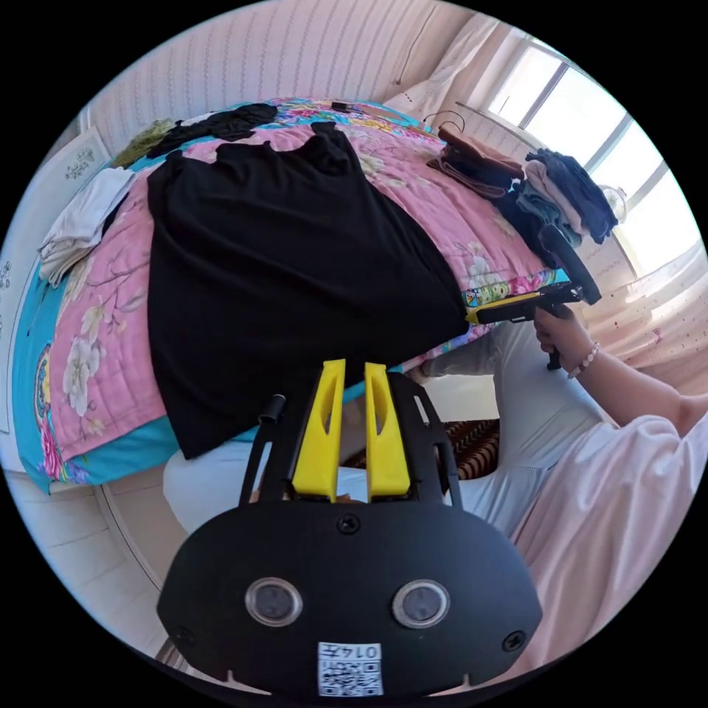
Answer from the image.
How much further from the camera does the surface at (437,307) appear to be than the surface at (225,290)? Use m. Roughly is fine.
0.10
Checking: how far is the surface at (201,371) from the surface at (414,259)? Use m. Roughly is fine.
0.39
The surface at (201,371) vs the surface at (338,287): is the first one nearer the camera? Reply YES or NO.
YES.
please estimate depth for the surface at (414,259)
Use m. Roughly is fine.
0.34
